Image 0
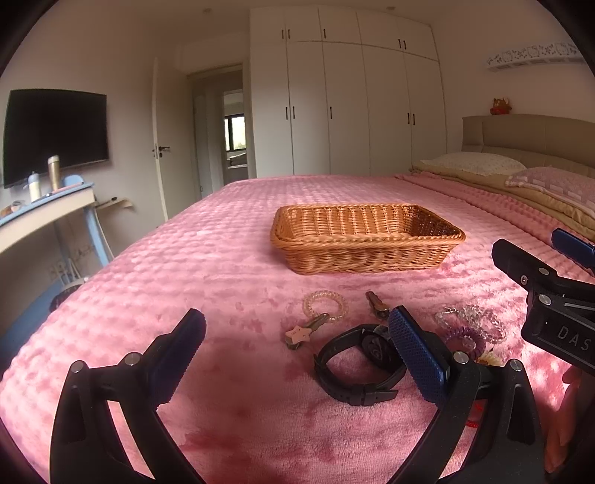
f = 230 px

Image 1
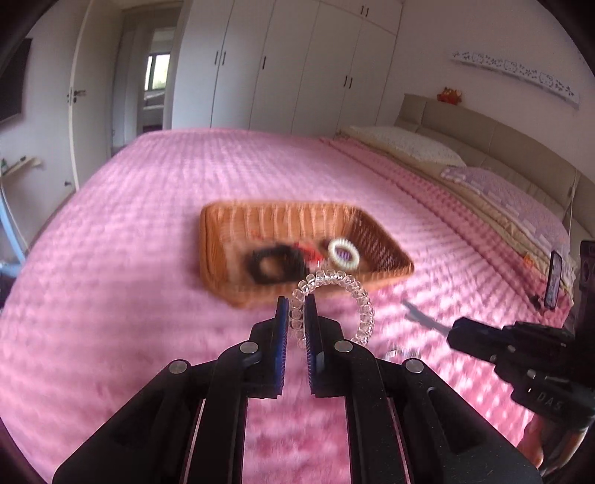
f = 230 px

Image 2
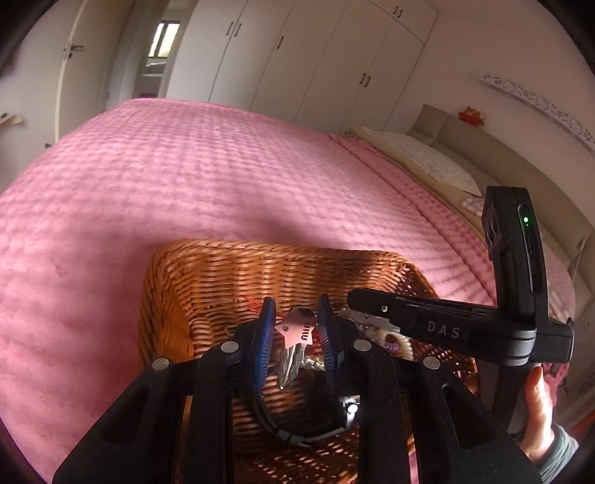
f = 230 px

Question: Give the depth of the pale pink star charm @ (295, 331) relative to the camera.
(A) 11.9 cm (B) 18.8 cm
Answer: (A)

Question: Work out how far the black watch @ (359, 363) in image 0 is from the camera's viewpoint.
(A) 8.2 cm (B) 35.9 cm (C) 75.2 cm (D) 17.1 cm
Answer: (D)

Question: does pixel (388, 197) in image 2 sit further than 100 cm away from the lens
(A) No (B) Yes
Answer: (A)

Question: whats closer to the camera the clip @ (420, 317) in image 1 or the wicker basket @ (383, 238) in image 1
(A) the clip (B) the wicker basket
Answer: (A)

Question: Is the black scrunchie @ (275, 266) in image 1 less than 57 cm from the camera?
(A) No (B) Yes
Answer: (B)

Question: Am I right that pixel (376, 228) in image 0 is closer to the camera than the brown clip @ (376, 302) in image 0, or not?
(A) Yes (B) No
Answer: (B)

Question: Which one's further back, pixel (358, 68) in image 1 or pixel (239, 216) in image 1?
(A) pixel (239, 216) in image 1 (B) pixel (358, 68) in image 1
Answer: (B)

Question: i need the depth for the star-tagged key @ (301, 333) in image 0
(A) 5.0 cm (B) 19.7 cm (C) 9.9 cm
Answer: (B)

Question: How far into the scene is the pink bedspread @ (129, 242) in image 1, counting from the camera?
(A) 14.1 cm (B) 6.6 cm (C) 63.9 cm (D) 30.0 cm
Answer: (D)

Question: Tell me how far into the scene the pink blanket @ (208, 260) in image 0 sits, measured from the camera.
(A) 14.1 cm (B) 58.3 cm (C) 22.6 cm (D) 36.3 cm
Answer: (D)

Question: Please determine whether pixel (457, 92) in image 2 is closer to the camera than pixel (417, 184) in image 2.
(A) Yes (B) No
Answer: (B)

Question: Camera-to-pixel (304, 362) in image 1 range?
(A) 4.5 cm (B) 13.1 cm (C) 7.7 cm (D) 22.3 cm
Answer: (D)

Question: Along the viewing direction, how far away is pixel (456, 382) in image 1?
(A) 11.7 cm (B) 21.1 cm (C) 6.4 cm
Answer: (B)

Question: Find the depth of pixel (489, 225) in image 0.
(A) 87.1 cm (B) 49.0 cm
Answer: (B)

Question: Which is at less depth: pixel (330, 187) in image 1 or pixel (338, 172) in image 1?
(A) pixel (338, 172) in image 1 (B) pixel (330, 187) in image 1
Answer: (B)

